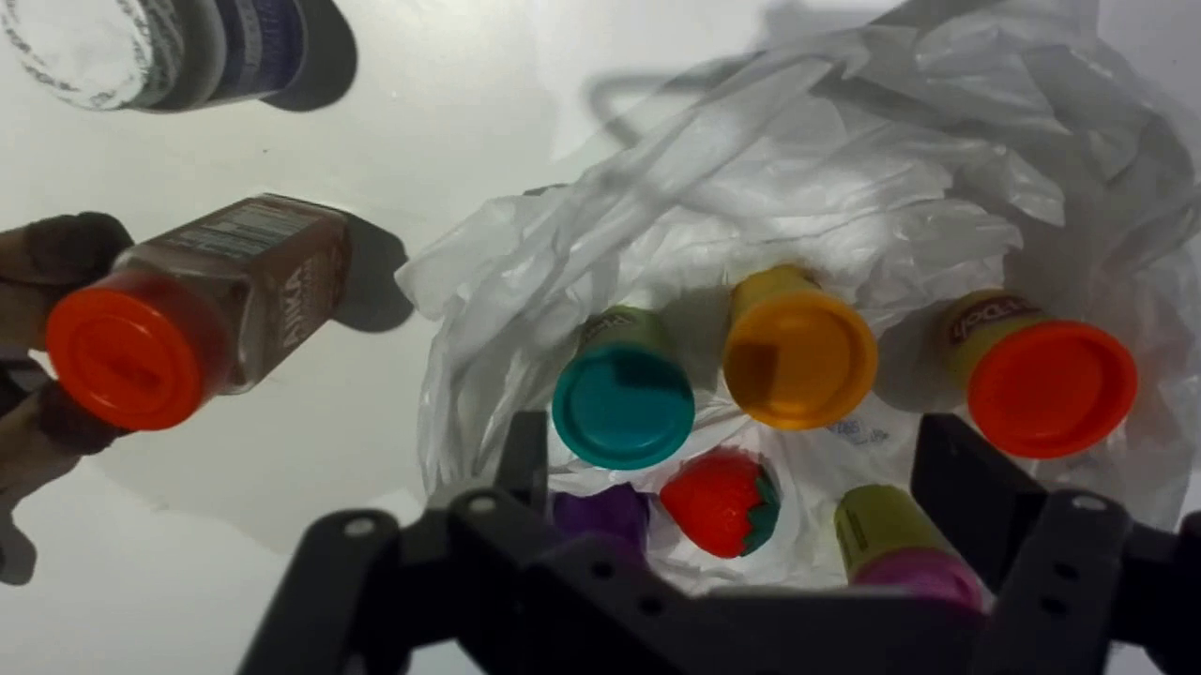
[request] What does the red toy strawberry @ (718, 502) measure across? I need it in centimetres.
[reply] 4.4 cm, roughly.
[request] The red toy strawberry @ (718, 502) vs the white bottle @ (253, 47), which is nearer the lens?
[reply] The white bottle is in front.
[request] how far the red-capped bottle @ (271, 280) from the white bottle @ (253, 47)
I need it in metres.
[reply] Somewhere around 0.073 m.
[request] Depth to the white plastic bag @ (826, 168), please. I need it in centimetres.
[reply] Approximately 24.3 cm.
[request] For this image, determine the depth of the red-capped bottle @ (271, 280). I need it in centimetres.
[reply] Depth: 21.9 cm.
